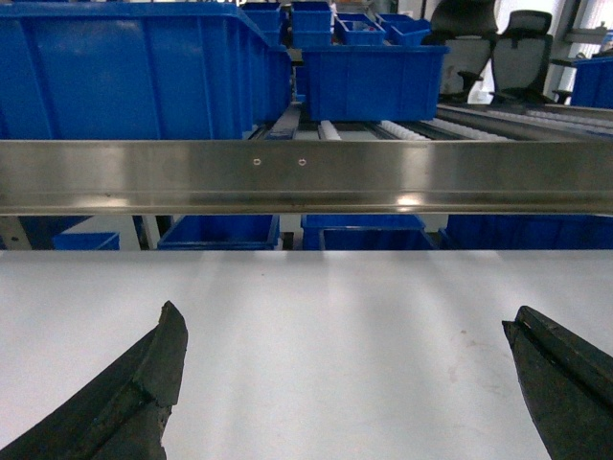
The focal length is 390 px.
Query: How far back from the lens is point (503,308) in metres? Just the number.
Result: 0.494
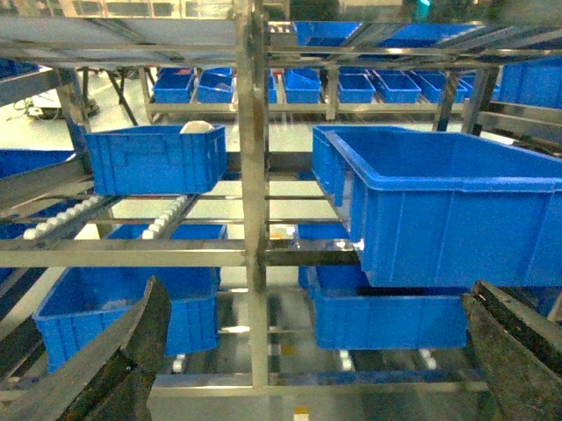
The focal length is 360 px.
Query: How far back from the lens is point (12,64) in metres? Just the number.
Result: 1.019
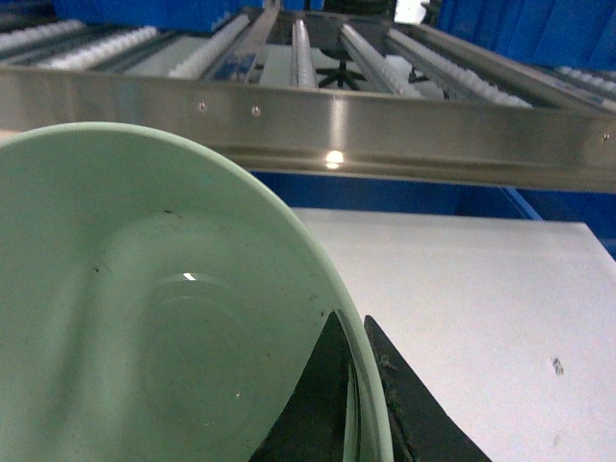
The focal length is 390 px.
Query: How far back from the lens is point (443,306) in metres? Just the number.
Result: 0.457
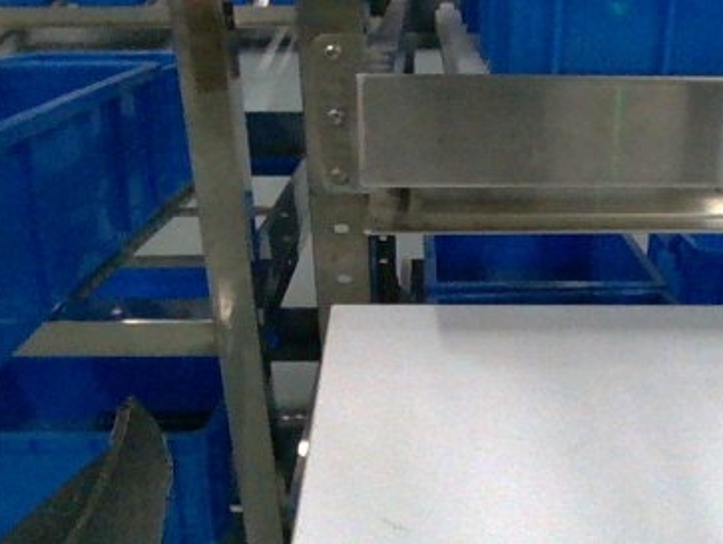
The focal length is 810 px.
Query: How far back from the lens is point (80,232) in metres? Just the number.
Result: 0.754
